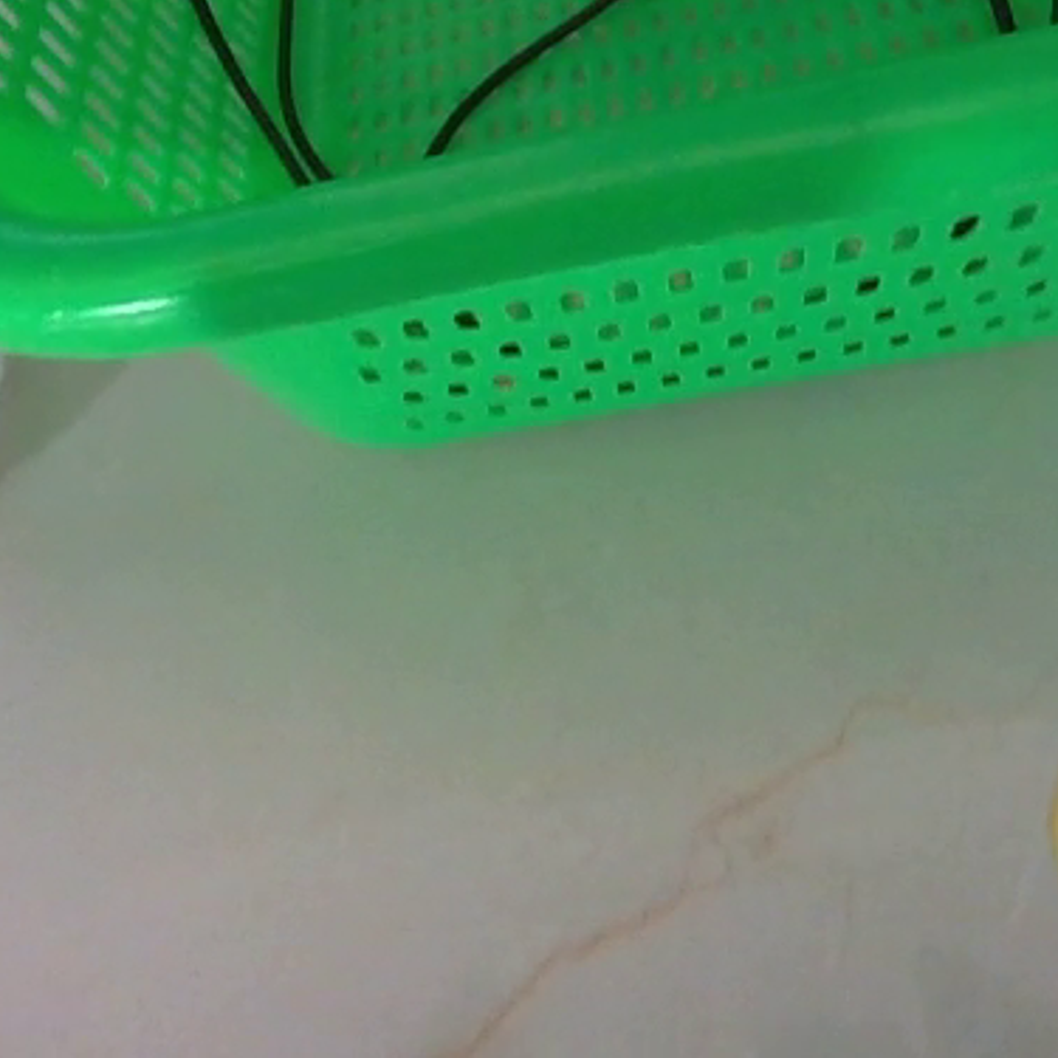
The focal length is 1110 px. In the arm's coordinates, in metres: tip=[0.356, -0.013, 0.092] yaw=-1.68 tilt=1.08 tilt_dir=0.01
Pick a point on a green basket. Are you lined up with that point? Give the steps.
Green basket: pixel (791, 167)
Going straight down, the gripper lands at: (620, 920)
Offset right in the image ≈ 0.031 m
Offset up in the image ≈ 0.050 m
Image right, in the arm's axes = (cos(yaw), sin(yaw)) = (cos(-1.68), sin(-1.68)) = (-0.109, -0.994)
Image up, in the arm's axes = (-sin(yaw), cos(yaw)) = (0.994, -0.109)
Move = offset right × image right + offset up × image up = 0.031 × (-0.109, -0.994) + 0.050 × (0.994, -0.109) = (0.046, -0.036) m
New position = tip + move = (0.356, -0.013) + (0.046, -0.036) = (0.402, -0.049) m
Distance to move = √(0.046² + (-0.036)²) = 0.058 m
Lined up (within 0.02 m)? 0.058 ≥ 0.02, so no
